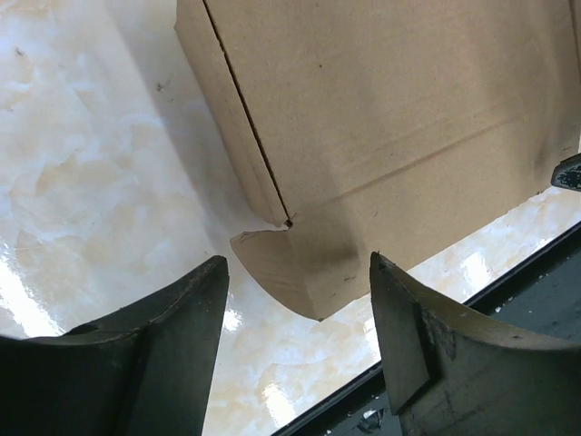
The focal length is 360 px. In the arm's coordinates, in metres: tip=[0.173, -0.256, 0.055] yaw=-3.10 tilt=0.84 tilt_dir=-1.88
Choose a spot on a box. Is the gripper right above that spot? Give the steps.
Box: pixel (386, 126)
Where the gripper would land: (297, 264)
Offset right in the picture ≈ 0.035 m
Offset up in the picture ≈ 0.057 m
Picture right, in the arm's axes = (cos(yaw), sin(yaw)) = (cos(-3.10), sin(-3.10)) = (-0.999, -0.042)
Picture up, in the arm's axes = (-sin(yaw), cos(yaw)) = (0.042, -0.999)
Move = offset right * picture right + offset up * picture up = 0.035 * (-0.999, -0.042) + 0.057 * (0.042, -0.999) = (-0.033, -0.058) m
New position = tip + move = (0.173, -0.256) + (-0.033, -0.058) = (0.140, -0.314) m
Distance to move = sqrt((-0.033)^2 + (-0.058)^2) = 0.067 m
Lined up (within 0.02 m)? 0.067 >= 0.02, so no
